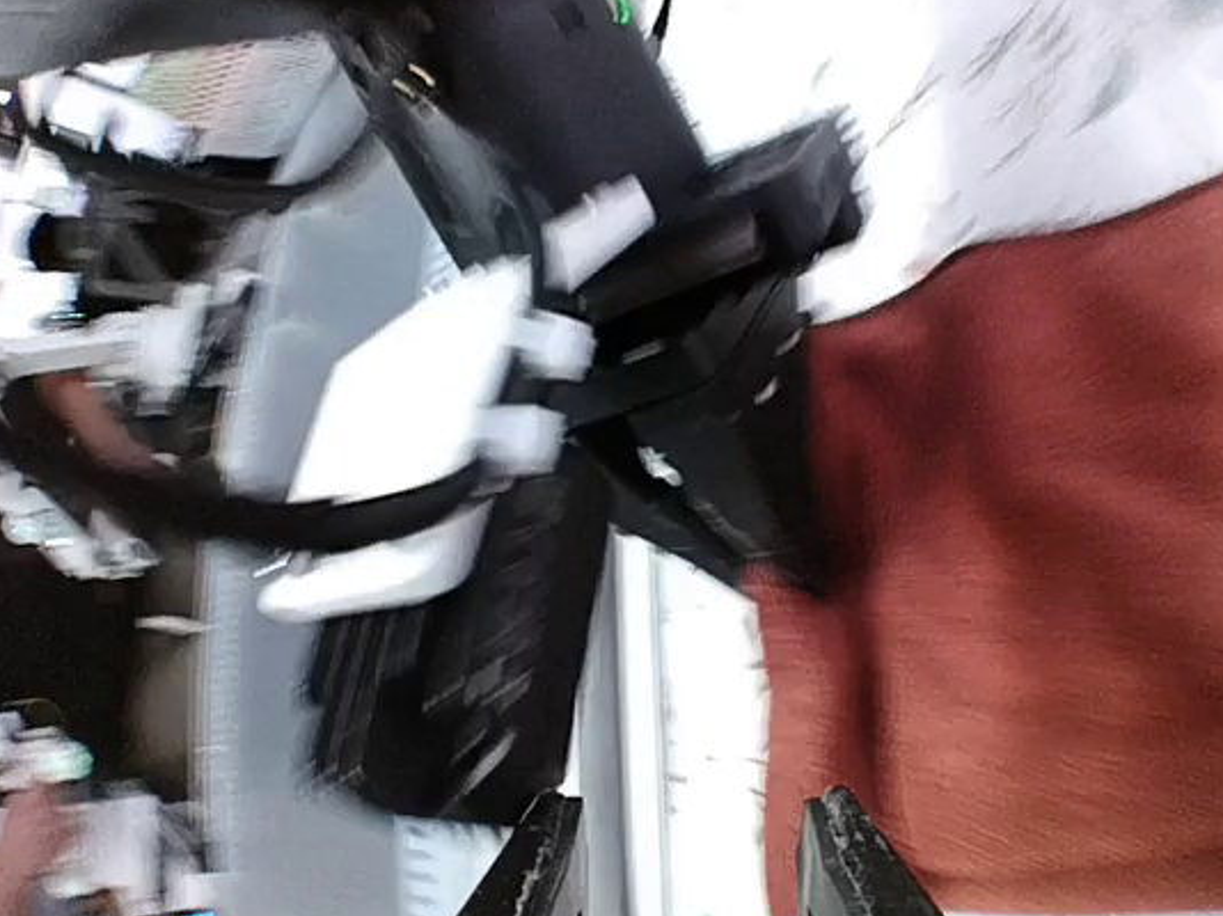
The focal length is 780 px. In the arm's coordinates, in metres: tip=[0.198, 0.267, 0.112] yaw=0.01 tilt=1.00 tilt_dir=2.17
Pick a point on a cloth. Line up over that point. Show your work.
Cloth: pixel (1102, 662)
Where the gripper would land: (965, 749)
Offset right in the picture ≈ 0.033 m
Offset up in the picture ≈ 0.017 m
Picture right, in the arm's axes = (cos(yaw), sin(yaw)) = (cos(0.01), sin(0.01)) = (1.000, 0.010)
Picture up, in the arm's axes = (-sin(yaw), cos(yaw)) = (-0.010, 1.000)
Move = offset right × picture right + offset up × picture up = 0.033 × (1.000, 0.010) + 0.017 × (-0.010, 1.000) = (0.033, 0.017) m
Goal = tip + move = (0.198, 0.267) + (0.033, 0.017) = (0.231, 0.284) m
Length of the move = √(0.033² + 0.017²) = 0.037 m
Lined up to begin with (within 0.02 m)? 0.037 ≥ 0.02, so no
